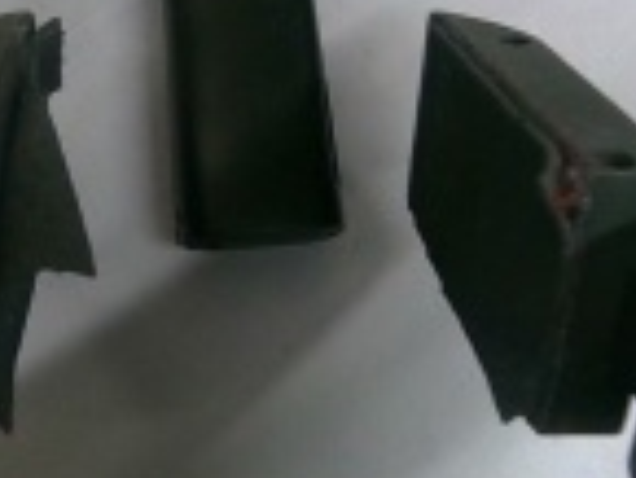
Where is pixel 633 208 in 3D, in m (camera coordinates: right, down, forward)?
(0.024, -0.003, 0.077)

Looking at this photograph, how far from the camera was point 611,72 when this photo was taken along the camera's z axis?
125mm

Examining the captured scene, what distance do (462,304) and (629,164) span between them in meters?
0.025

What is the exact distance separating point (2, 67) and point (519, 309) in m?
0.052

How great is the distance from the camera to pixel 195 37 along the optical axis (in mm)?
108

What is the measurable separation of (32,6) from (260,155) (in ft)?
0.112

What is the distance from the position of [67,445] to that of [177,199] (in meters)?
0.031

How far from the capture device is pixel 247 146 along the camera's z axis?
10.8 cm

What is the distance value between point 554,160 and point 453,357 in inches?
1.65

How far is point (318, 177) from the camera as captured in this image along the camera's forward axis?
0.109m

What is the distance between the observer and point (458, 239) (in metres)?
0.098

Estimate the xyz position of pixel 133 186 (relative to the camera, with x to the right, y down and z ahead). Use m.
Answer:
(-0.022, -0.006, 0.112)

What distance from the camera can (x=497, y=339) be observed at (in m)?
0.091

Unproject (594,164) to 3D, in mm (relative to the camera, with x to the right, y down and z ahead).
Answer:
(21, -6, 77)

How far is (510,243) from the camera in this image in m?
0.087

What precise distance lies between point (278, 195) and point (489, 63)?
2.9cm

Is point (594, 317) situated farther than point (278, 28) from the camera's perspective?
No

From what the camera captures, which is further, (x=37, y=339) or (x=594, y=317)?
(x=37, y=339)

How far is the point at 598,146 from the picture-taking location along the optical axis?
7.9 centimetres

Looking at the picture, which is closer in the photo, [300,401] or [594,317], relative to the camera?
[594,317]

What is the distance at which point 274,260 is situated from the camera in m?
0.114
